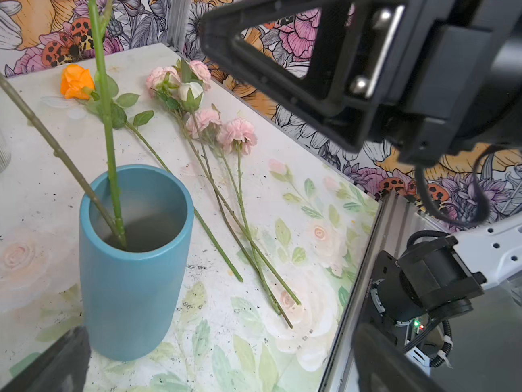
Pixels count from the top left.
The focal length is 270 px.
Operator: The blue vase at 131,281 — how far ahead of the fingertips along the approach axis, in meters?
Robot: About 0.065 m
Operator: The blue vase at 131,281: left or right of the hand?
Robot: Left
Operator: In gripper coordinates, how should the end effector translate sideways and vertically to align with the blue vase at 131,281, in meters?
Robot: 0.058 m left, 0.037 m down
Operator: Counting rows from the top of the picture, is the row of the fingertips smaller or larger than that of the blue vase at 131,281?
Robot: Larger
